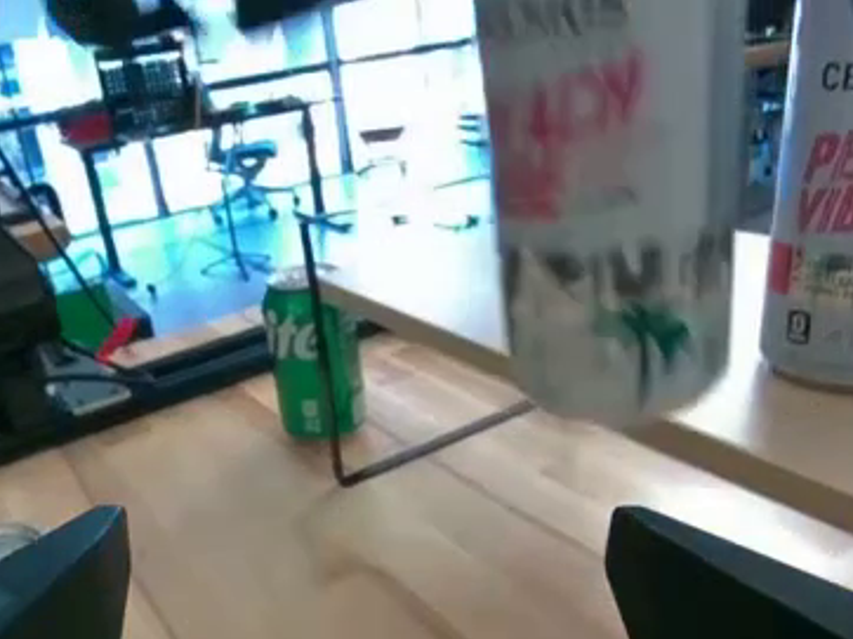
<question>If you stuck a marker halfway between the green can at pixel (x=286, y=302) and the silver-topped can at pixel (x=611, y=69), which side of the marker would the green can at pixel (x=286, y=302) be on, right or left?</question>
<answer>left</answer>
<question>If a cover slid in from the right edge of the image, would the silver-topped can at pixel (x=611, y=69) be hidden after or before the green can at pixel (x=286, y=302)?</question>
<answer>before</answer>
